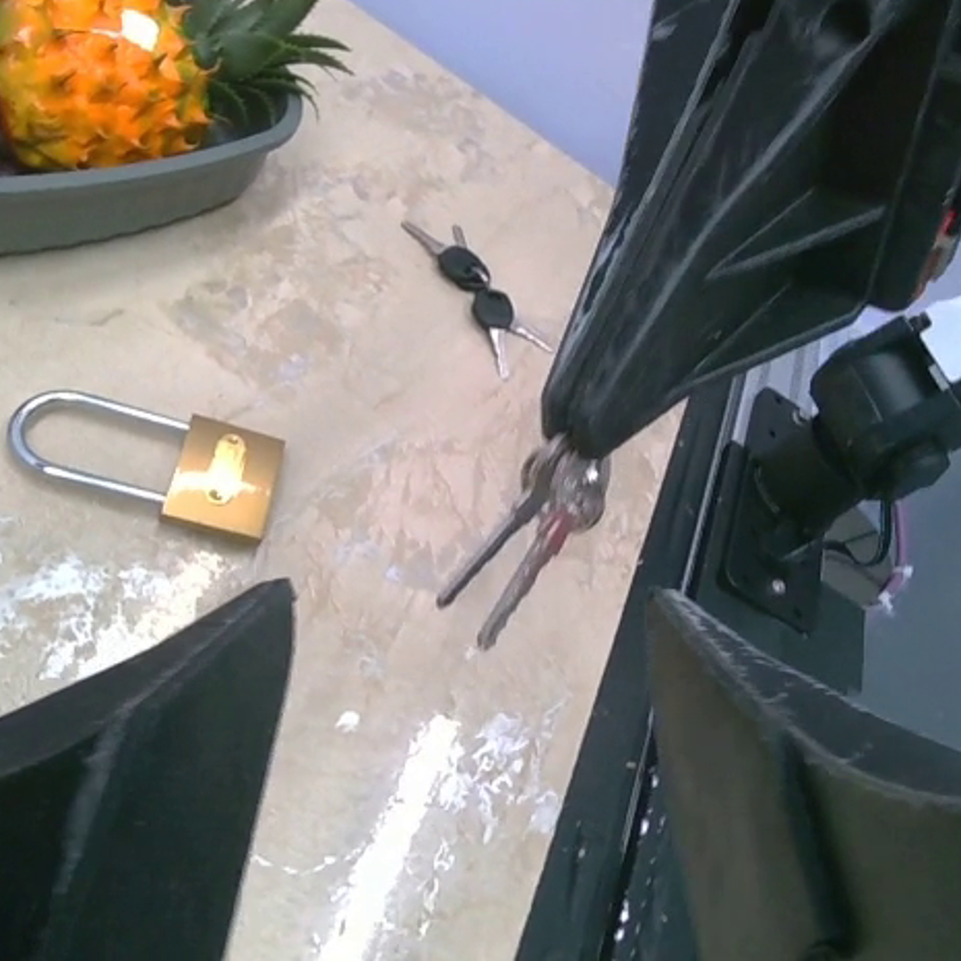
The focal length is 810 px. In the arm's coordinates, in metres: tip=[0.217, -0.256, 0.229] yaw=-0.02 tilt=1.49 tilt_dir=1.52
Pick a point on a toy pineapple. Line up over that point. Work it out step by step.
Toy pineapple: at (94, 60)
Spot straight below the gripper: (252, 848)
Offset right in the picture ≈ -0.146 m
Offset up in the picture ≈ 0.297 m
Picture right, in the arm's axes = (cos(yaw), sin(yaw)) = (cos(-0.02), sin(-0.02)) = (1.000, -0.020)
Picture up, in the arm's axes = (-sin(yaw), cos(yaw)) = (0.020, 1.000)
Move = offset right × picture right + offset up × picture up = -0.146 × (1.000, -0.020) + 0.297 × (0.020, 1.000) = (-0.140, 0.300) m
Goal = tip + move = (0.217, -0.256) + (-0.140, 0.300) = (0.077, 0.044) m
Length of the move = √((-0.140)² + 0.300²) = 0.331 m
Lined up before moving (within 0.02 m)? 0.331 ≥ 0.02, so no
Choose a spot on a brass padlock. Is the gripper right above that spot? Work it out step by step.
Brass padlock: at (226, 480)
Spot straight below the gripper: (252, 848)
Offset right in the picture ≈ -0.043 m
Offset up in the picture ≈ 0.149 m
Picture right, in the arm's axes = (cos(yaw), sin(yaw)) = (cos(-0.02), sin(-0.02)) = (1.000, -0.020)
Picture up, in the arm's axes = (-sin(yaw), cos(yaw)) = (0.020, 1.000)
Move = offset right × picture right + offset up × picture up = -0.043 × (1.000, -0.020) + 0.149 × (0.020, 1.000) = (-0.040, 0.150) m
Goal = tip + move = (0.217, -0.256) + (-0.040, 0.150) = (0.177, -0.106) m
Length of the move = √((-0.040)² + 0.150²) = 0.155 m
Lined up (within 0.02 m)? 0.155 ≥ 0.02, so no
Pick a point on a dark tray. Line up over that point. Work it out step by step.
Dark tray: at (67, 201)
Spot straight below the gripper: (252, 848)
Offset right in the picture ≈ -0.142 m
Offset up in the picture ≈ 0.251 m
Picture right, in the arm's axes = (cos(yaw), sin(yaw)) = (cos(-0.02), sin(-0.02)) = (1.000, -0.020)
Picture up, in the arm's axes = (-sin(yaw), cos(yaw)) = (0.020, 1.000)
Move = offset right × picture right + offset up × picture up = -0.142 × (1.000, -0.020) + 0.251 × (0.020, 1.000) = (-0.137, 0.254) m
Goal = tip + move = (0.217, -0.256) + (-0.137, 0.254) = (0.080, -0.002) m
Length of the move = √((-0.137)² + 0.254²) = 0.289 m
Lined up before moving (within 0.02 m)? 0.289 ≥ 0.02, so no
